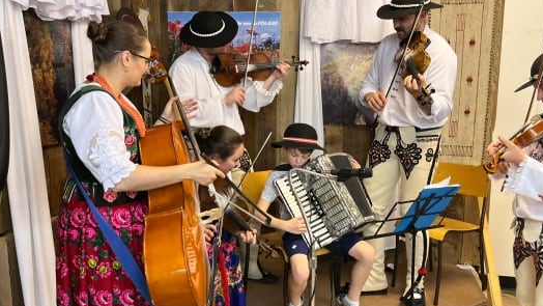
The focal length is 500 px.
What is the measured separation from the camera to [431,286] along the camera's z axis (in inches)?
126

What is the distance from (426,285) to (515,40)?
1.71 meters

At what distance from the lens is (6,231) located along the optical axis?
233cm

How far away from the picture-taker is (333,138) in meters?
3.63

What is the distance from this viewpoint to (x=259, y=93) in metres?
3.04

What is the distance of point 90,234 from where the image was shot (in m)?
1.59

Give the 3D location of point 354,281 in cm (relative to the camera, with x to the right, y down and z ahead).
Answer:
(44, 68, 263)

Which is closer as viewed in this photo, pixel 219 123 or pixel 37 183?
pixel 37 183

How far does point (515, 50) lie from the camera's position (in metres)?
3.28

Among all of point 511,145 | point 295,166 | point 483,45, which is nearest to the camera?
point 511,145

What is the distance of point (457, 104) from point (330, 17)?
106 centimetres

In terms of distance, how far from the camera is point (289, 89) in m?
3.56

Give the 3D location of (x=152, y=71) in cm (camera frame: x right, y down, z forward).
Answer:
(-44, -30, 188)

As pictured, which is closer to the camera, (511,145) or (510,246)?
(511,145)

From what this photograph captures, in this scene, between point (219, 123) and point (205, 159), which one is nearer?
point (205, 159)

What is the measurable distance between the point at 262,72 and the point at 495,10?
1603 mm

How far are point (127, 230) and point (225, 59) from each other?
1.54 metres

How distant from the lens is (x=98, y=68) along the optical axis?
1598 millimetres

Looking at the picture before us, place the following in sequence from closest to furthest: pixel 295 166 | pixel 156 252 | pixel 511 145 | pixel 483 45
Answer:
pixel 156 252 < pixel 511 145 < pixel 295 166 < pixel 483 45

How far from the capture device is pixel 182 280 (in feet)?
4.73

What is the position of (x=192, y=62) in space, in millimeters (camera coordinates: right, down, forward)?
(-439, -500, 2801)

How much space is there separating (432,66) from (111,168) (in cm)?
189

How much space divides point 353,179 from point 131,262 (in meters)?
1.24
